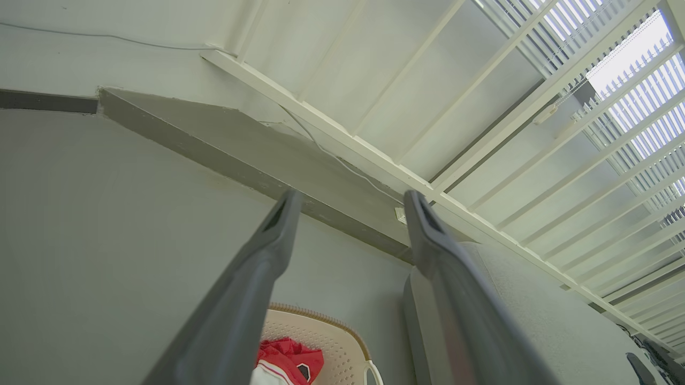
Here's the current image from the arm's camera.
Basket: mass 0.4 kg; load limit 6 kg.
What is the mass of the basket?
0.4 kg
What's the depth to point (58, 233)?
43.0 centimeters
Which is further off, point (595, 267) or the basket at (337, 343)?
point (595, 267)
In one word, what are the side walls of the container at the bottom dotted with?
Holes
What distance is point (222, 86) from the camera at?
80.1 centimeters
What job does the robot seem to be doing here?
It seems to be handling laundry, with its gripper held above some cloth.
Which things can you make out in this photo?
There are two dark gripper fingers, a basket with red and white cloth in it, a grey ledge, a thin cable, white bars and a big pale grey object.
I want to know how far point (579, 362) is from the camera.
47.0 centimeters
